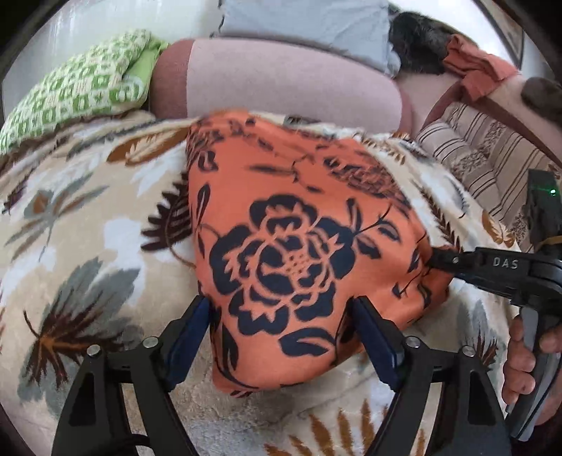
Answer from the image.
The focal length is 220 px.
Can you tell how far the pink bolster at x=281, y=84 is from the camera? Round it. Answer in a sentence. The estimated depth of the pink bolster at x=281, y=84 from the camera is 16 inches.
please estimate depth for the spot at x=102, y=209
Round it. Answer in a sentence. The depth of the spot at x=102, y=209 is 7 inches.
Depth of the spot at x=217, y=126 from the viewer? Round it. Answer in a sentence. The spot at x=217, y=126 sits 8 inches from the camera.
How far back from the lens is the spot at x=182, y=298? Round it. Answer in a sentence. The spot at x=182, y=298 appears at a camera distance of 6 inches.
